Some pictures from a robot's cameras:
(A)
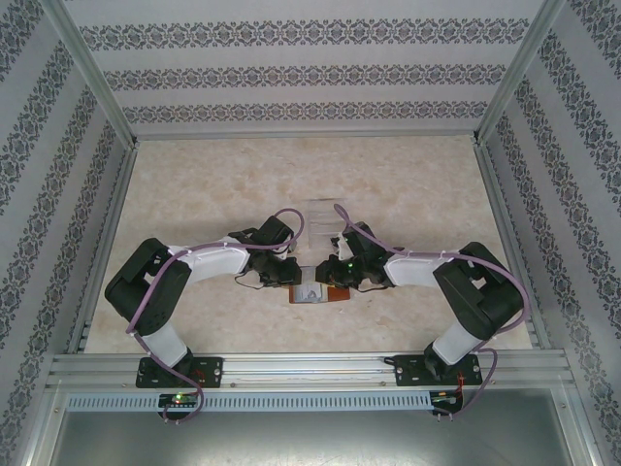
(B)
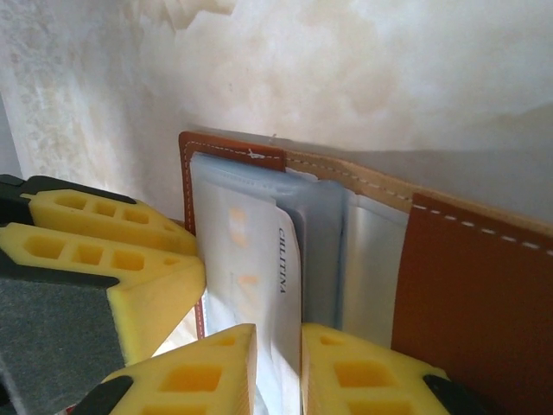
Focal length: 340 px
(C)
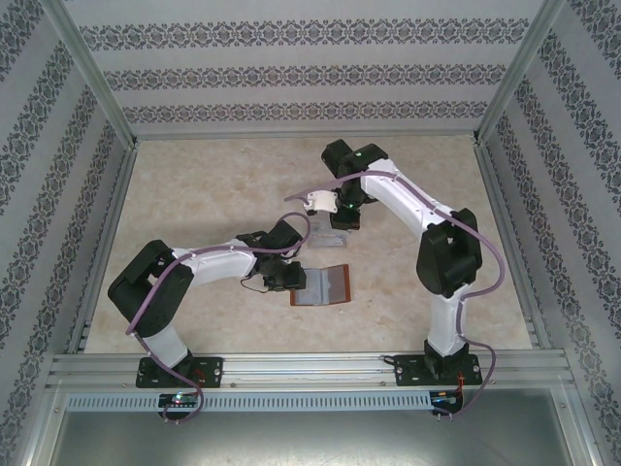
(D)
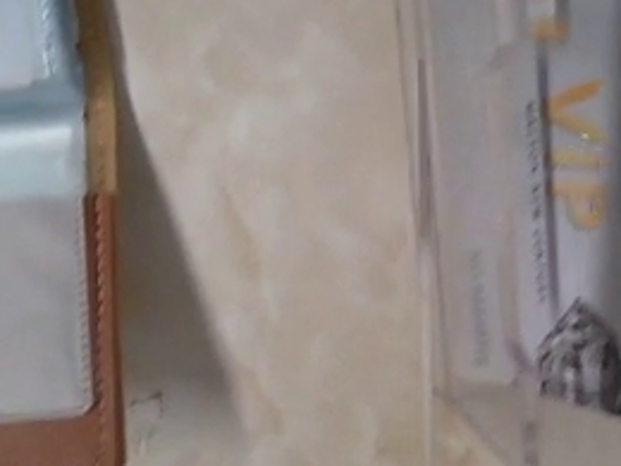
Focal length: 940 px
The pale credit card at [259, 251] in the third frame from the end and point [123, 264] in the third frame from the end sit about 50 mm from each other.
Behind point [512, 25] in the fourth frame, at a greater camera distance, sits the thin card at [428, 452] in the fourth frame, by 31 mm.
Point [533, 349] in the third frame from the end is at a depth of 57 mm.
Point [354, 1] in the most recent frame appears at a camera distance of 190 mm.
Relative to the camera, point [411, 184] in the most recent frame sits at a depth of 198 mm.
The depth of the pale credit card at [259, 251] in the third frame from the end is 94 mm.
